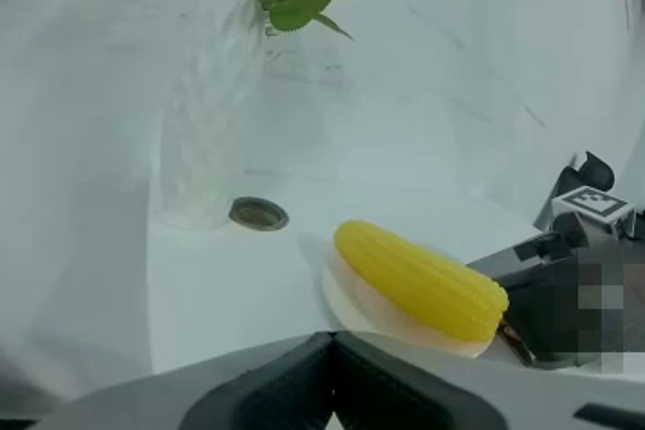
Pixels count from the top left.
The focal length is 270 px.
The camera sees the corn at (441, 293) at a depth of 177 millimeters.
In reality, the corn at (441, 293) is 48 millimeters wide.
